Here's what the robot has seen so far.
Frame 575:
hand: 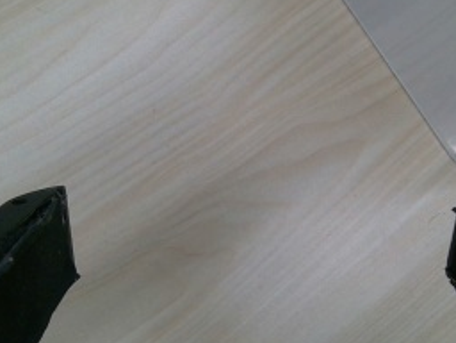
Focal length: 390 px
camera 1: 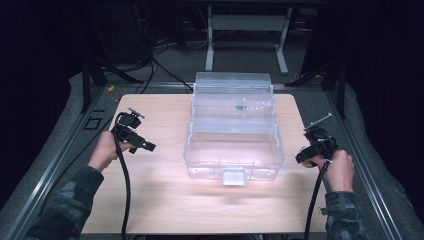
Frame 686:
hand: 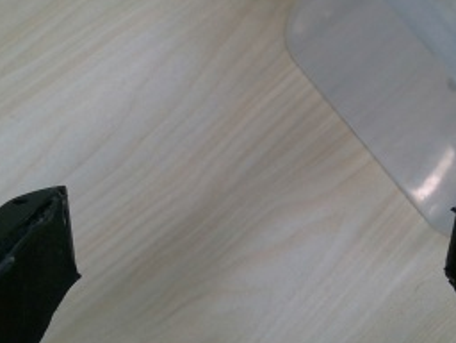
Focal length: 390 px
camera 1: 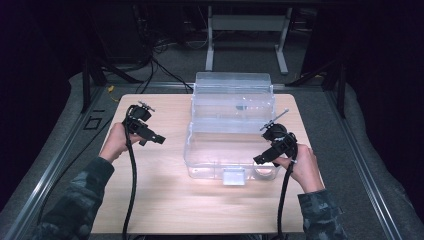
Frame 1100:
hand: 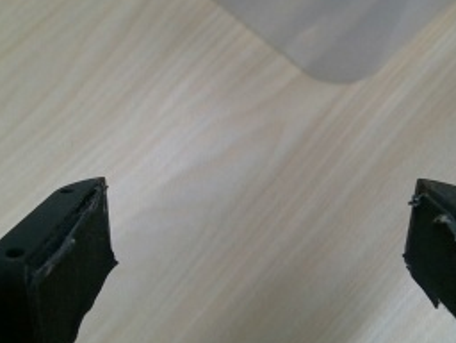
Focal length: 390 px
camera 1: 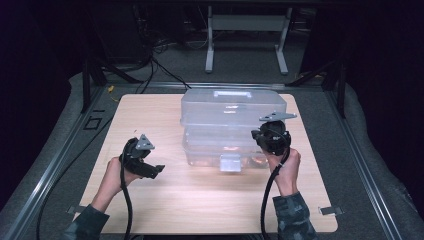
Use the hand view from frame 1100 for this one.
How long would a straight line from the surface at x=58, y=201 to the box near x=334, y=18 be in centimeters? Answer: 19.4 centimetres
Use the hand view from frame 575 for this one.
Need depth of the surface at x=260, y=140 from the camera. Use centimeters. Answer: 21.1 centimetres
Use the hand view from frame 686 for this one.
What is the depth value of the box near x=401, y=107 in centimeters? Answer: 23.7 centimetres
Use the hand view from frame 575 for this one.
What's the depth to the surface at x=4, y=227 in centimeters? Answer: 7.0 centimetres
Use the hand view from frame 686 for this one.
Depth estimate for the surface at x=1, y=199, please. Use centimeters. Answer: 20.2 centimetres
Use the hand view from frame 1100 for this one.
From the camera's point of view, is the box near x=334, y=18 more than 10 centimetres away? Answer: yes
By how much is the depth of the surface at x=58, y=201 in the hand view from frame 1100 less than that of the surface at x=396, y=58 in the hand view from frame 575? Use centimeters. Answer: 14.2 centimetres
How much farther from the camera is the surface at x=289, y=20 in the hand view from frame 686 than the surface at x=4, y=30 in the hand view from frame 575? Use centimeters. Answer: 3.7 centimetres
